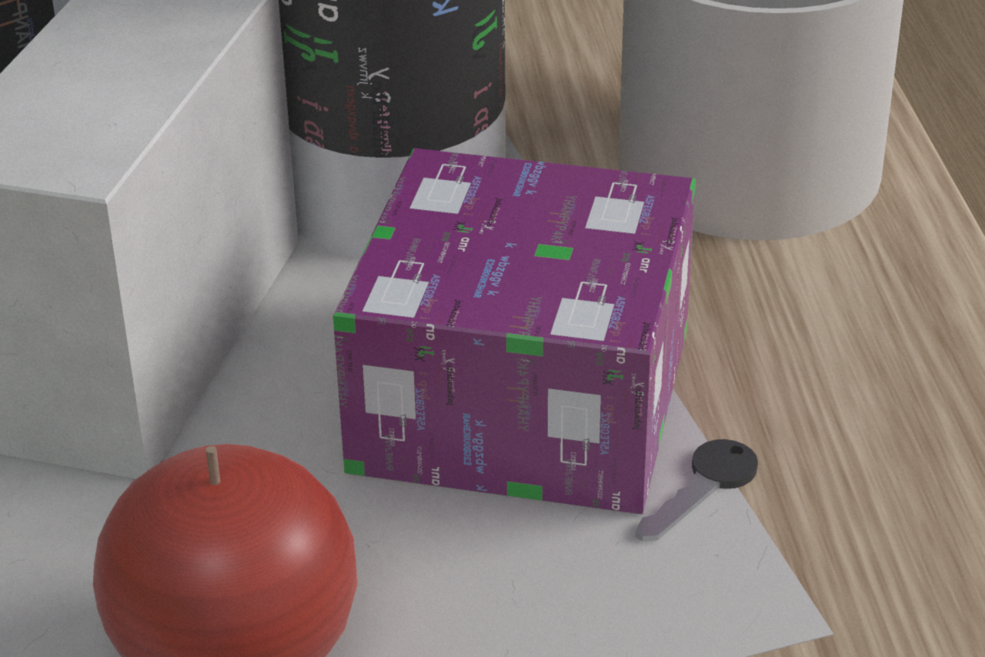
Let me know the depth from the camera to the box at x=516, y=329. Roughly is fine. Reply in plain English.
Relative to the camera, the box at x=516, y=329 sits at a depth of 535 millimetres.
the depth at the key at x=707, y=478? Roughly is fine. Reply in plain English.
In this image, the depth of the key at x=707, y=478 is roughly 569 millimetres.
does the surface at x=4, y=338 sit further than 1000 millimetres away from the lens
No
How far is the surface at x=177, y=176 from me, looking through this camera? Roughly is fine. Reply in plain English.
Seen from the camera, the surface at x=177, y=176 lies at a depth of 560 millimetres.
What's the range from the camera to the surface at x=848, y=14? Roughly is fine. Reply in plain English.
In camera coordinates, the surface at x=848, y=14 has a depth of 626 millimetres.
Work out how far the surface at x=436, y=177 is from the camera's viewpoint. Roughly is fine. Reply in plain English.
Looking through the camera, the surface at x=436, y=177 is about 596 millimetres away.
